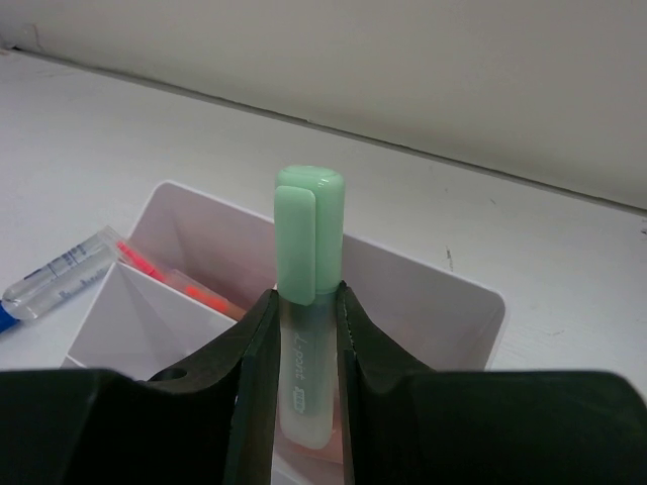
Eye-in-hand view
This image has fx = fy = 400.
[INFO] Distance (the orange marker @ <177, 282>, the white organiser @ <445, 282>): 14 cm
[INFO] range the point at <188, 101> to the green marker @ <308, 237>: 48 cm
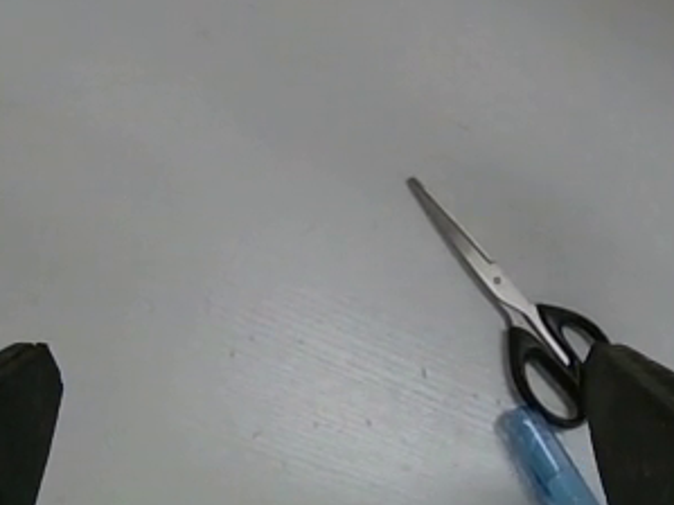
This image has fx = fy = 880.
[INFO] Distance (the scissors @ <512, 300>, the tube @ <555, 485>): 10 cm
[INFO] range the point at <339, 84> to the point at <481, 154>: 9 cm
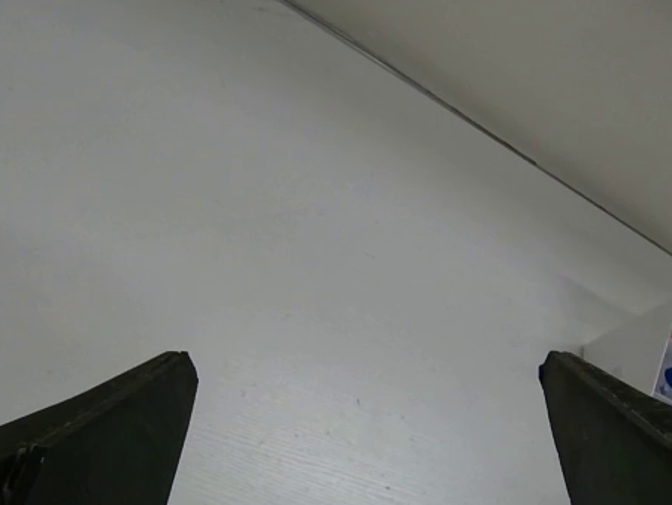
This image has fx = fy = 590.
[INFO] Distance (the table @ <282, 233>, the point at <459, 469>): 26 cm
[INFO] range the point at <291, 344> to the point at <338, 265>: 10 cm
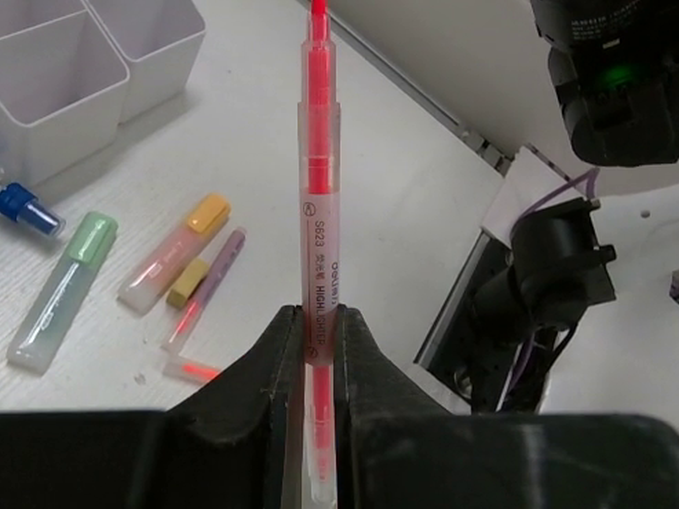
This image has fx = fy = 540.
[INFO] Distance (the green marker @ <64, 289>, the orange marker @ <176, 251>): 8 cm
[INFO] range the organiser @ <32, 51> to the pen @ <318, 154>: 33 cm
